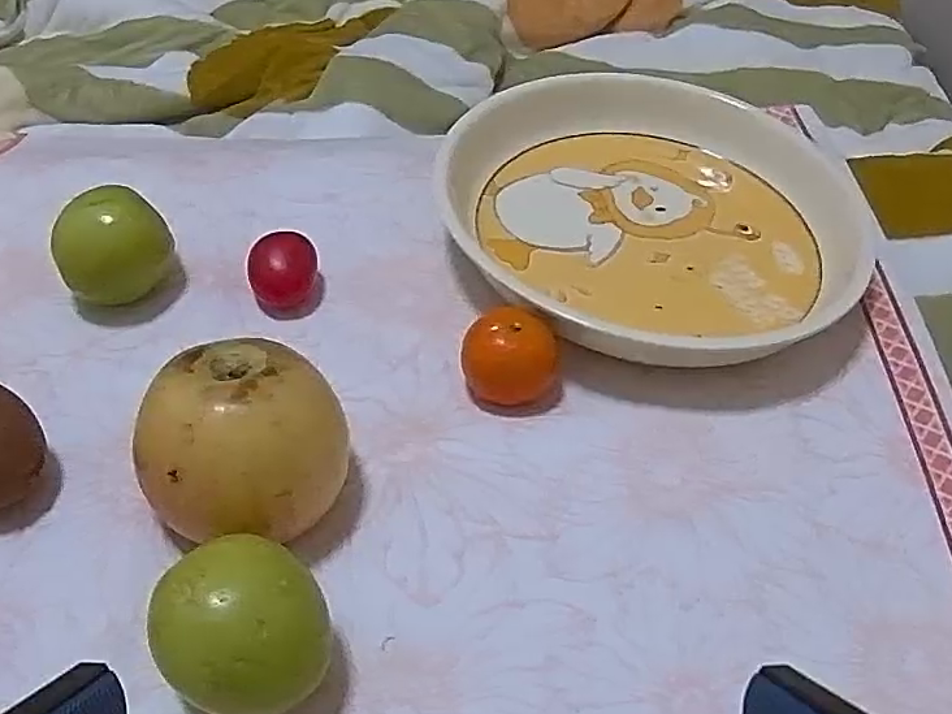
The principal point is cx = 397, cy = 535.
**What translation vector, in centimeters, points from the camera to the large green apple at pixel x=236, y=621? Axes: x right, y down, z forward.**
(-5.3, 4.9, 26.5)

